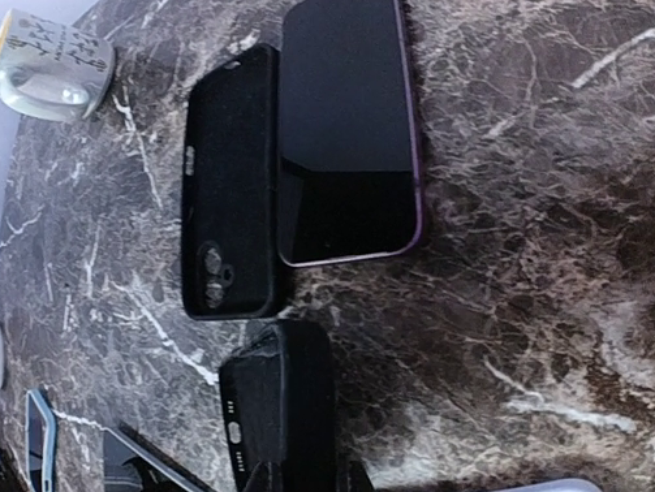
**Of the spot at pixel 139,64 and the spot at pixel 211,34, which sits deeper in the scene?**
the spot at pixel 139,64

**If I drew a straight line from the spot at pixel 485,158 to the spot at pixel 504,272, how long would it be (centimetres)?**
4 cm

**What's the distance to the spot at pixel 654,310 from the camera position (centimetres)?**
12 cm

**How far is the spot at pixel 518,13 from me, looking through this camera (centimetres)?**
15 cm

